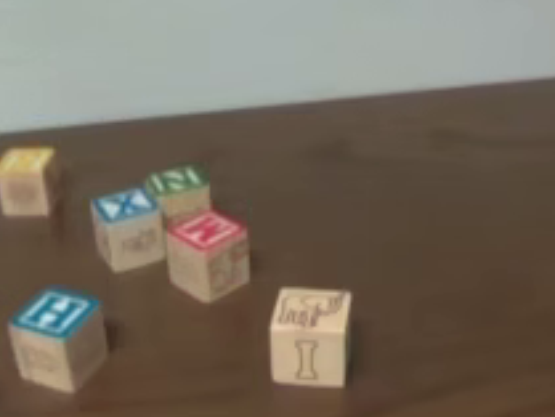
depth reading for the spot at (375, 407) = 0.352 metres
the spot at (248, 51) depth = 0.619 metres
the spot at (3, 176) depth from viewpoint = 0.489 metres
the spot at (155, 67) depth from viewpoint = 0.612 metres
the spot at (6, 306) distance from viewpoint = 0.418 metres
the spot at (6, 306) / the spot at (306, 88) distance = 0.302 metres
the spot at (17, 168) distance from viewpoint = 0.488 metres
